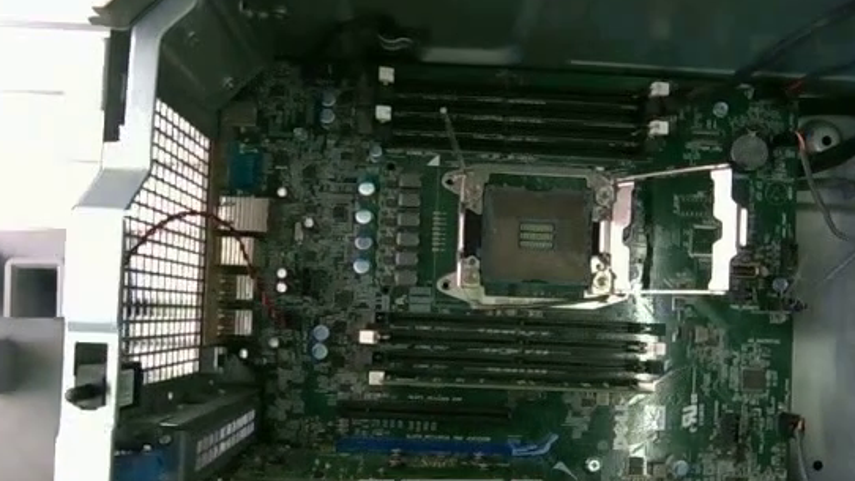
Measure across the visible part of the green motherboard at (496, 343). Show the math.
Real size ≈ 30.4 cm
Opposite edges: (220, 335), (791, 352)
Apparent size = √((791 - 220)² + (352 - 335)²) = 571 px
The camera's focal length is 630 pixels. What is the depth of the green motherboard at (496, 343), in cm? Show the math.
Distance from the camera = focal length × real size / apparent size = 630 × 30.4 / 571 = 33.5 cm
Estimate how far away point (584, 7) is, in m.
0.273
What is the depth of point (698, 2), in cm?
26.3
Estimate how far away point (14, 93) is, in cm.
35.3
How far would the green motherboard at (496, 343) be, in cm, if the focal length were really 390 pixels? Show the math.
Distance from the camera = focal length × real size / apparent size = 390 × 30.4 / 571 = 20.8 cm
